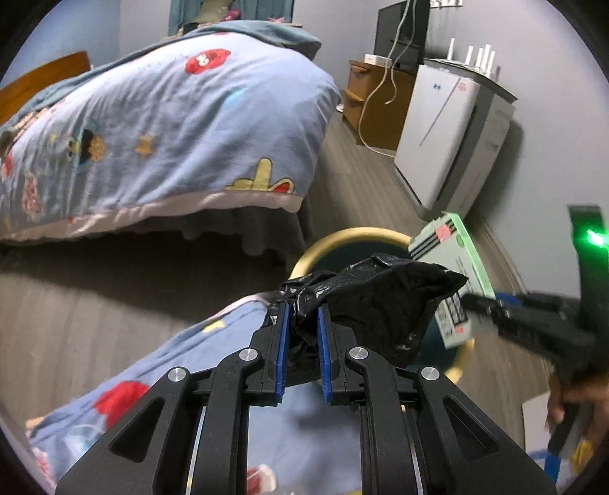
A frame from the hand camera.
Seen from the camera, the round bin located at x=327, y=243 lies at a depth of 324 millimetres.
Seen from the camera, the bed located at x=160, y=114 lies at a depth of 273 millimetres.
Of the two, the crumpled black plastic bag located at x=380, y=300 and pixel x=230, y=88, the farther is pixel x=230, y=88.
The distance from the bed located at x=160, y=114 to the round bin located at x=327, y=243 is 338 millimetres.
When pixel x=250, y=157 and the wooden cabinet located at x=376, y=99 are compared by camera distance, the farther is the wooden cabinet located at x=376, y=99.
